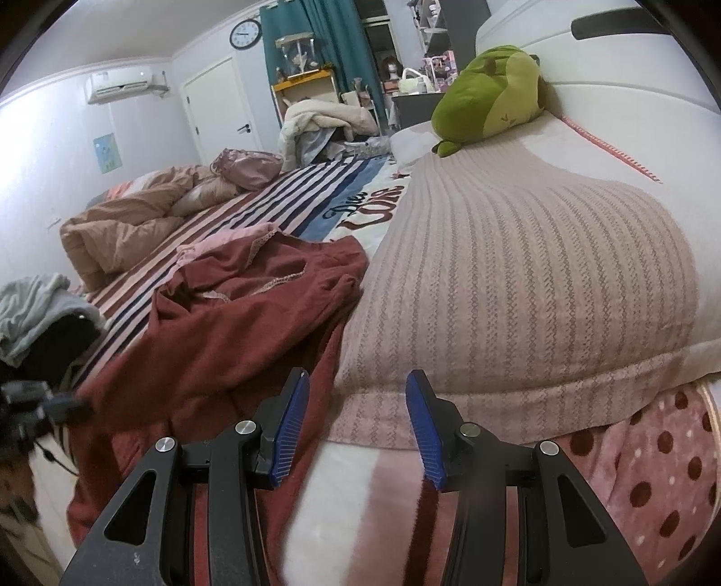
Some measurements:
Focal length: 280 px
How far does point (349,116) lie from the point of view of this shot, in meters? 1.537m
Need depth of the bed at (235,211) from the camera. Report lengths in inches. 33.5in
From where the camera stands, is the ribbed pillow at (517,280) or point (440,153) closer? The ribbed pillow at (517,280)
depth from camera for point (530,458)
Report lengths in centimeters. 6.3cm
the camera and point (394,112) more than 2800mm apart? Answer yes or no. No
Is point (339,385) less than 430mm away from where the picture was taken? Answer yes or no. Yes
